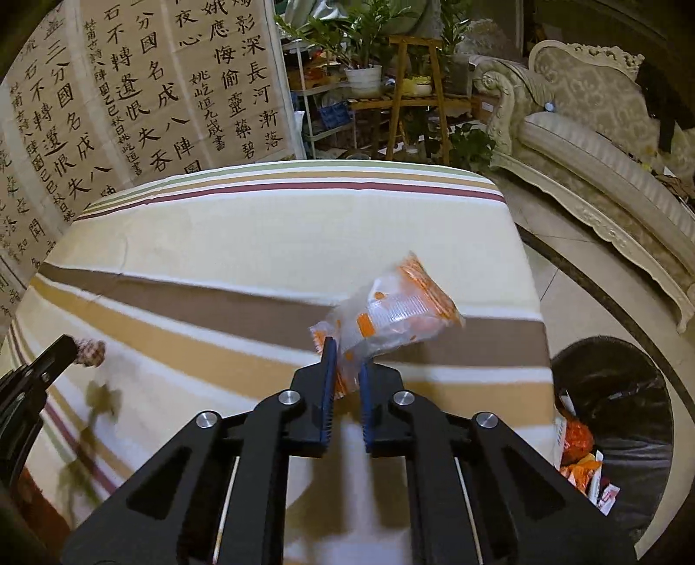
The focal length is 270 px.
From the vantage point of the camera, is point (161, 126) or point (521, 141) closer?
point (161, 126)

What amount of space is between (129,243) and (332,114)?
1.219 meters

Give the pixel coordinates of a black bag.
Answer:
(626, 426)

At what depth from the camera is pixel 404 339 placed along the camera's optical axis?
9.8cm

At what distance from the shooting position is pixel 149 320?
0.511 ft

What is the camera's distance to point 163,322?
0.154m

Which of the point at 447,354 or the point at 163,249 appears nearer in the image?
the point at 447,354

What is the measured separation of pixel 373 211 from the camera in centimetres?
20.2

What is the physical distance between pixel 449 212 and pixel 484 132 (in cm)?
130.1

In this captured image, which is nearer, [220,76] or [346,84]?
[220,76]

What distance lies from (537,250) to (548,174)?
0.448 m

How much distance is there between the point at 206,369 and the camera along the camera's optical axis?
0.131 m

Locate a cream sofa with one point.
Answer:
(608, 144)

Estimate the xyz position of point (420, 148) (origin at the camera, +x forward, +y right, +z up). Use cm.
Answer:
(115.7, 35.2, 64.1)

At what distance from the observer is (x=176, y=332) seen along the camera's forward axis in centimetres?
14.8

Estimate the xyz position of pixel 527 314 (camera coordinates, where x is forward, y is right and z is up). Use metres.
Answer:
(0.132, 0.106, -0.020)

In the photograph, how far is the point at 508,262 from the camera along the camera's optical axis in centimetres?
15.8

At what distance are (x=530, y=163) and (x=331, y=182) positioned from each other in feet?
4.484

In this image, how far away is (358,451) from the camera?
0.332 ft
